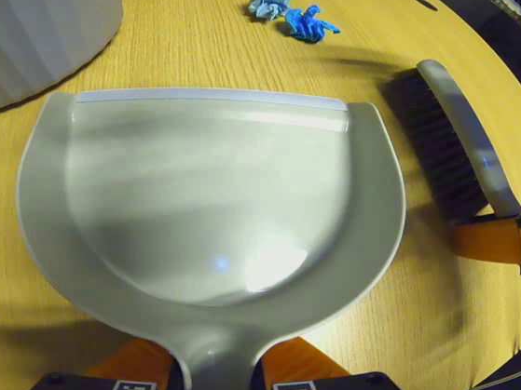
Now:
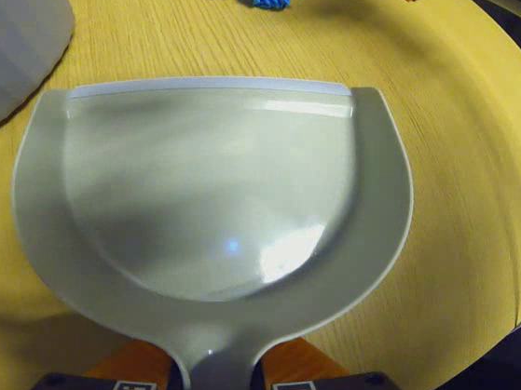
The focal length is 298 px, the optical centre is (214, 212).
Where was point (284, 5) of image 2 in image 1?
[319, 38]
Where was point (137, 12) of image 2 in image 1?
[182, 23]
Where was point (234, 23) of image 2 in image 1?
[269, 48]
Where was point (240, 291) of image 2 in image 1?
[238, 297]
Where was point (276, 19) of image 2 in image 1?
[308, 50]
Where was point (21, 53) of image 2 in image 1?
[70, 35]
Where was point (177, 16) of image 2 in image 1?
[218, 33]
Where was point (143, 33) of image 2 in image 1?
[184, 42]
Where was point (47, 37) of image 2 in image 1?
[97, 27]
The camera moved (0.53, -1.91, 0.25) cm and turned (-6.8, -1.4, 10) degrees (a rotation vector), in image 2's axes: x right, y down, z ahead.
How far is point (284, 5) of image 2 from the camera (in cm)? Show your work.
Same point in image 1: (319, 38)
Lens distortion: too large to triangulate
Estimated depth ≈ 18.8 cm
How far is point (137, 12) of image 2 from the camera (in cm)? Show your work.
Same point in image 1: (182, 23)
Lens distortion: too large to triangulate
Estimated depth ≈ 19.1 cm
